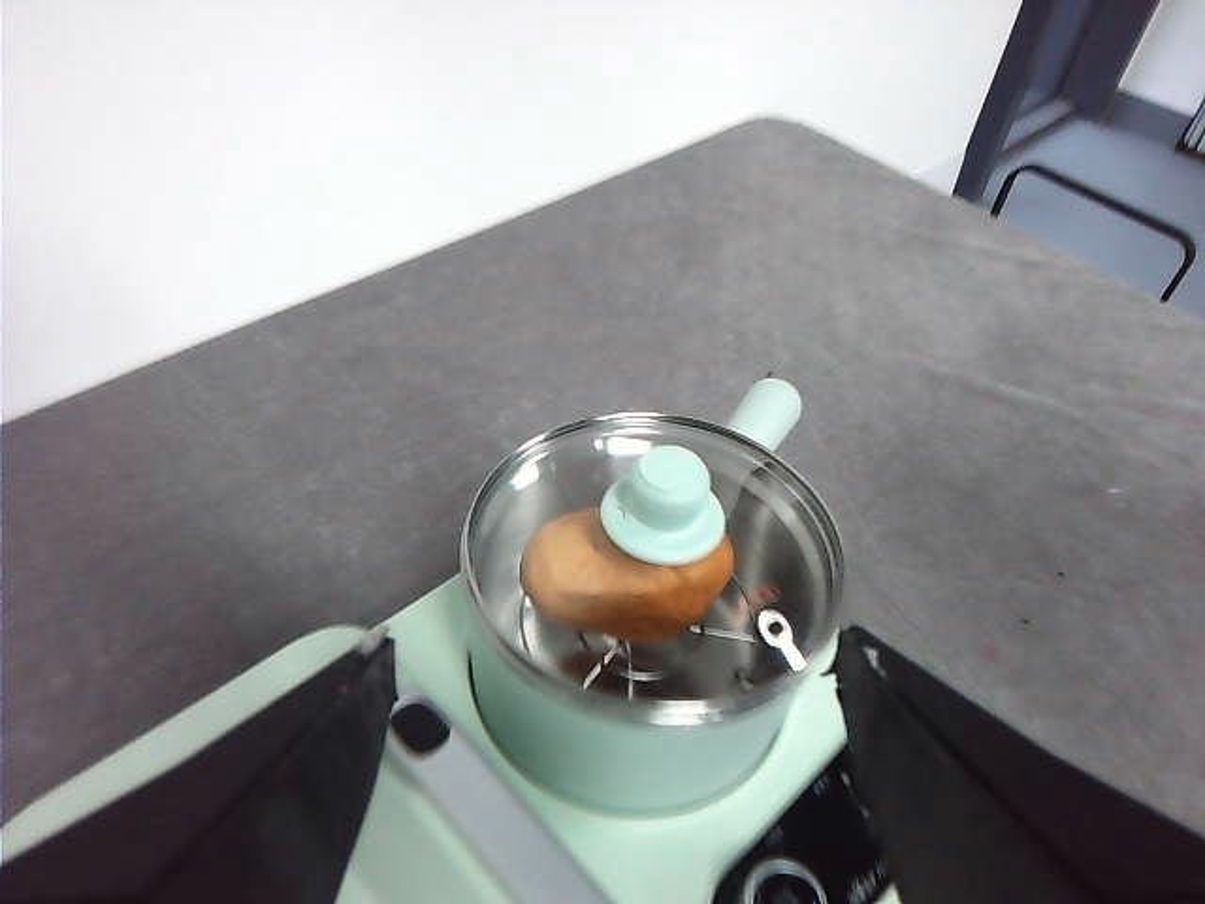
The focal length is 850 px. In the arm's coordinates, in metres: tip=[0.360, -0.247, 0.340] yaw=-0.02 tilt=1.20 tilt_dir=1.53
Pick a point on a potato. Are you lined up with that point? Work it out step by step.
Potato: at (607, 581)
Where the gripper would land, going straight down: below the picture
Error right in the picture ~ 0.003 m
Error up in the picture ~ 0.154 m
Picture right, in the arm's axes = (cos(yaw), sin(yaw)) = (cos(-0.02), sin(-0.02)) = (1.000, -0.020)
Picture up, in the arm's axes = (-sin(yaw), cos(yaw)) = (0.020, 1.000)
Move = error right * picture right + error up * picture up = 0.003 * (1.000, -0.020) + 0.154 * (0.020, 1.000) = (0.006, 0.154) m
New position = tip + move = (0.360, -0.247) + (0.006, 0.154) = (0.366, -0.093) m
Distance to move = sqrt(0.006**2 + 0.154**2) = 0.154 m
Lined up (within 0.02 m)? 0.154 >= 0.02, so no
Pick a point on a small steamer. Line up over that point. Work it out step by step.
Small steamer: at (652, 724)
Where the gripper would land, going straight down: below the picture
Error right in the picture ~ 0.019 m
Error up in the picture ~ 0.089 m
Picture right, in the arm's axes = (cos(yaw), sin(yaw)) = (cos(-0.02), sin(-0.02)) = (1.000, -0.020)
Picture up, in the arm's axes = (-sin(yaw), cos(yaw)) = (0.020, 1.000)
Move = error right * picture right + error up * picture up = 0.019 * (1.000, -0.020) + 0.089 * (0.020, 1.000) = (0.021, 0.089) m
New position = tip + move = (0.360, -0.247) + (0.021, 0.089) = (0.381, -0.158) m
Distance to move = sqrt(0.021**2 + 0.089**2) = 0.091 m
Lined up to begin with (within 0.02 m)? 0.091 >= 0.02, so no
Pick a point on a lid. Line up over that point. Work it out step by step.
Lid: at (659, 505)
Where the gripper would land, going straight down: below the picture
Error right in the picture ~ 0.022 m
Error up in the picture ~ 0.158 m
Picture right, in the arm's axes = (cos(yaw), sin(yaw)) = (cos(-0.02), sin(-0.02)) = (1.000, -0.020)
Picture up, in the arm's axes = (-sin(yaw), cos(yaw)) = (0.020, 1.000)
Move = error right * picture right + error up * picture up = 0.022 * (1.000, -0.020) + 0.158 * (0.020, 1.000) = (0.025, 0.158) m
New position = tip + move = (0.360, -0.247) + (0.025, 0.158) = (0.385, -0.089) m
Distance to move = sqrt(0.025**2 + 0.158**2) = 0.160 m
Lined up to begin with (within 0.02 m)? 0.160 >= 0.02, so no
